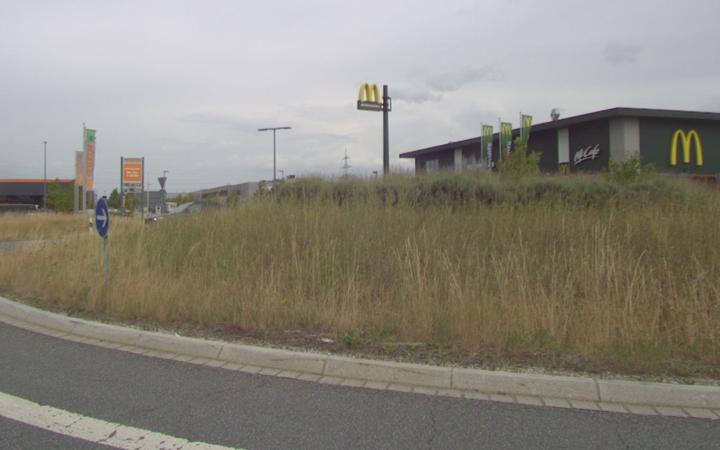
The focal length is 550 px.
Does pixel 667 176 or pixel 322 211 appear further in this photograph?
pixel 667 176

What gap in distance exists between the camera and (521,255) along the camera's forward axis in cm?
723

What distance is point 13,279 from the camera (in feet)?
27.9

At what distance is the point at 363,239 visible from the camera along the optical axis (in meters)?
9.30

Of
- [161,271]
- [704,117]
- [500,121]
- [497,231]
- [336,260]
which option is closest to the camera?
[336,260]

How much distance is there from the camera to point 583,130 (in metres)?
52.4

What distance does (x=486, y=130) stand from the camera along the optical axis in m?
59.6

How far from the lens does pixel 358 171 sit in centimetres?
1390

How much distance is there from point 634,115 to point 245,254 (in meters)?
45.8

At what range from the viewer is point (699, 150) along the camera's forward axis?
5092cm

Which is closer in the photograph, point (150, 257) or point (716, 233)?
point (716, 233)

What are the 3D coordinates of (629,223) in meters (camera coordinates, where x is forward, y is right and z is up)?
(9.05, 4.17, 0.04)

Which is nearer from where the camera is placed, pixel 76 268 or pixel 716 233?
pixel 716 233

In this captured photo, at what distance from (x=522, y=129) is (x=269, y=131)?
2644cm

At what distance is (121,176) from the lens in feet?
186

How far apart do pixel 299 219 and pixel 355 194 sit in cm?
264

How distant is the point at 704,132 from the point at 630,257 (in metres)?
51.2

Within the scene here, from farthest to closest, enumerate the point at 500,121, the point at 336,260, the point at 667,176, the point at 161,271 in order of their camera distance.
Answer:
the point at 500,121 > the point at 667,176 > the point at 161,271 > the point at 336,260

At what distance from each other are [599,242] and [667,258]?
1.00 metres

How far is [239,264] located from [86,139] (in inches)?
1983

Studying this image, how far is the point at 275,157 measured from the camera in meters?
38.5

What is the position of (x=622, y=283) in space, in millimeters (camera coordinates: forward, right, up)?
(7155, 3187, -682)

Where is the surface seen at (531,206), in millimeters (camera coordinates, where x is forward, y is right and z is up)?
(11442, 3397, 378)
